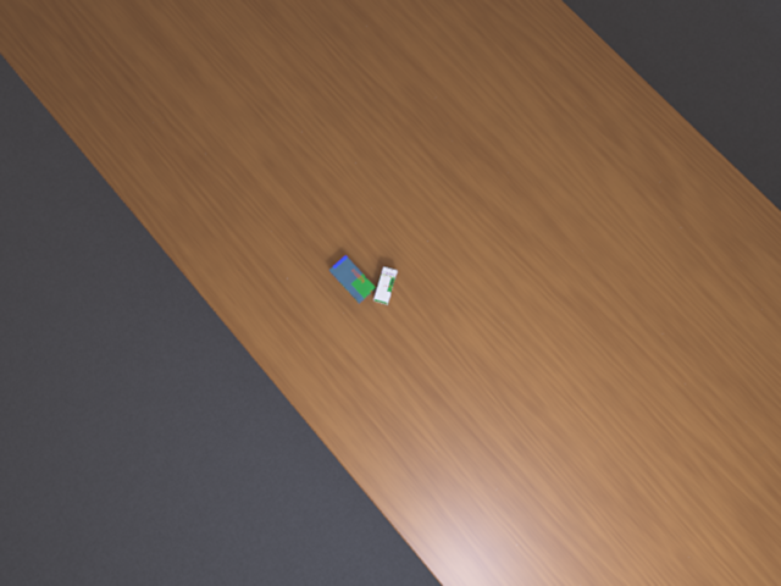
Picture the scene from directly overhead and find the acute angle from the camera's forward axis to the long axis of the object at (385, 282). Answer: 18 deg
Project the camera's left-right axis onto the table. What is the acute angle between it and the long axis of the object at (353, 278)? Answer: 48 deg
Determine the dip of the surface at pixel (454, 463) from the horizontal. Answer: 0 deg
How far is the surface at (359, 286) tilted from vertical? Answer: 90 deg
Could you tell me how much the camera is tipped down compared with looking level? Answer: 80 deg
